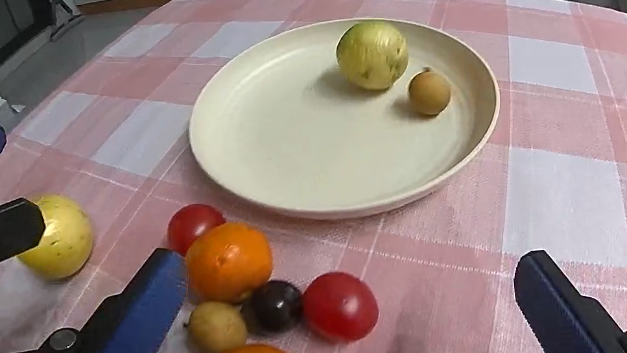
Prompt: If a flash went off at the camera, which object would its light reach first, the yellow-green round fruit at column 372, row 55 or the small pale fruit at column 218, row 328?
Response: the small pale fruit

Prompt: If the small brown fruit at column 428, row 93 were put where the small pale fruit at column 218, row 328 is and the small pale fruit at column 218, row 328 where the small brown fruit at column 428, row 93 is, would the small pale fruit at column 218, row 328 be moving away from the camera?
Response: yes

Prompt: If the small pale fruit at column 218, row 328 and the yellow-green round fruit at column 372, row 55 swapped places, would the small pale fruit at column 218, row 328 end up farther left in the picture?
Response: no

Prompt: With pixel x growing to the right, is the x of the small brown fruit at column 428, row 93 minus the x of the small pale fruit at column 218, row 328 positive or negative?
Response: positive

